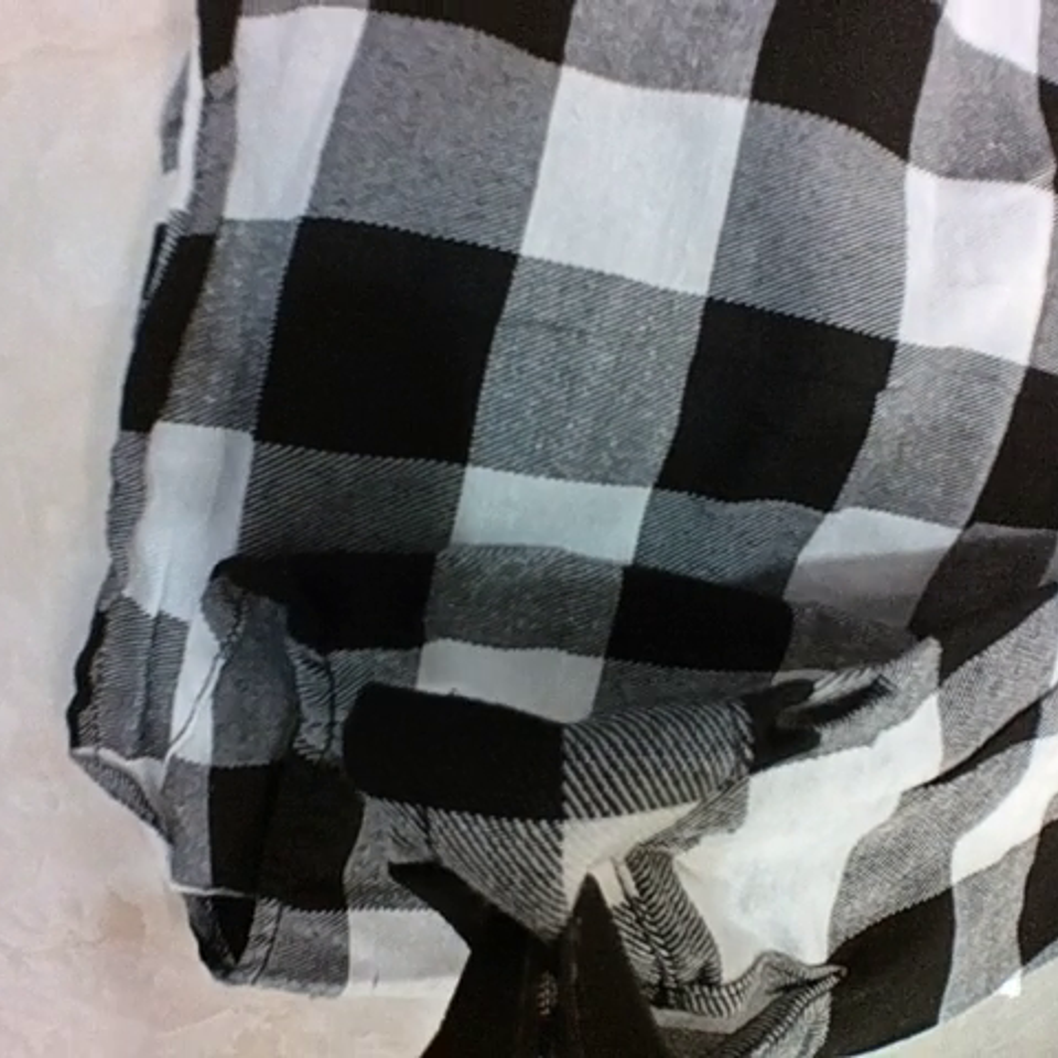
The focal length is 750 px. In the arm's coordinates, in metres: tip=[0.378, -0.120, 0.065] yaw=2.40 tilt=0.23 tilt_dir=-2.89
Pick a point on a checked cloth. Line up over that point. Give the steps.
Checked cloth: pixel (686, 472)
Going straight down, the gripper lands at: (509, 695)
Offset right in the image ≈ 0.035 m
Offset up in the image ≈ 0.047 m
Image right, in the arm's axes = (cos(yaw), sin(yaw)) = (cos(2.40), sin(2.40)) = (-0.737, 0.675)
Image up, in the arm's axes = (-sin(yaw), cos(yaw)) = (-0.675, -0.737)
Move = offset right * image right + offset up * image up = 0.035 * (-0.737, 0.675) + 0.047 * (-0.675, -0.737) = (-0.058, -0.011) m
Goal = tip + move = (0.378, -0.120) + (-0.058, -0.011) = (0.320, -0.131) m
Distance to move = sqrt((-0.058)^2 + (-0.011)^2) = 0.059 m
Lined up before moving (within 0.02 m)? 0.059 >= 0.02, so no
